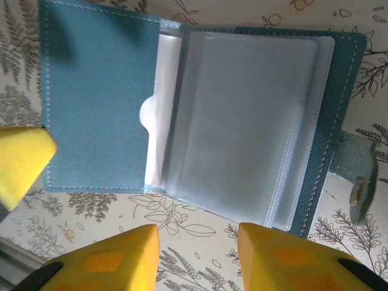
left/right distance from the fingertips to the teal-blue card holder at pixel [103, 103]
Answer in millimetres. 51mm left
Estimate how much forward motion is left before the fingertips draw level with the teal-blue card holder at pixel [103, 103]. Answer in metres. about 0.057m
